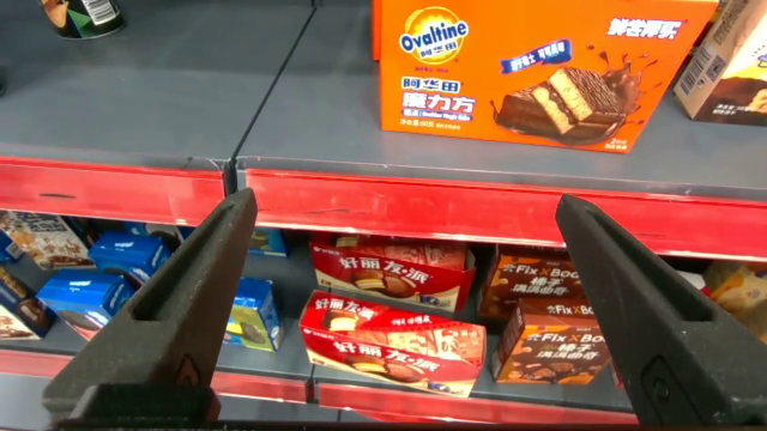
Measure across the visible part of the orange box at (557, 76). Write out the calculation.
Real size: about 16.9 cm
Opposite edges: (379, 76), (674, 76)
Apparent size = 674 - 379 = 295 px
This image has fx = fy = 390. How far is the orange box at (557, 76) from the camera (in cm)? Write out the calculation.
Distance from the camera = focal length * real size / apparent size = 390 * 16.9 / 295 = 22.3 cm
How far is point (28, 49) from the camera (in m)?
0.385
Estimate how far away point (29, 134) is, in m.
0.289
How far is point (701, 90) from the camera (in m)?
0.281
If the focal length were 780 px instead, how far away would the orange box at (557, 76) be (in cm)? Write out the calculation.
Distance from the camera = focal length * real size / apparent size = 780 * 16.9 / 295 = 44.7 cm
